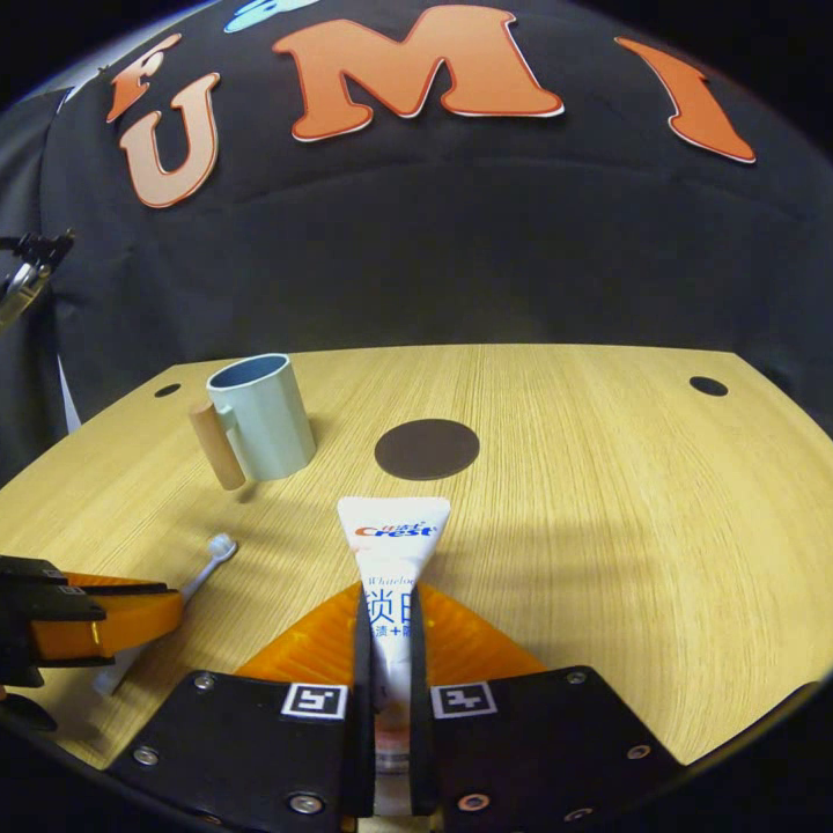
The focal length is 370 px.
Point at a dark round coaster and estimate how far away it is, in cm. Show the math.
Location: (429, 447)
Edges: (375, 449), (478, 449)
Size in the image = 478 − 375 = 103 px
True size ≈ 8.8 cm
Distance from the camera = focal length × true size / size in the image = 370 × 8.8 / 103 = 31.6 cm
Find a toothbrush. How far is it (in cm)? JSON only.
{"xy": [223, 547], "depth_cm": 22.9}
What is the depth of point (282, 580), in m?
0.21
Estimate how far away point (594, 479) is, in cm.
24.0
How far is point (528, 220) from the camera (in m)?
0.35
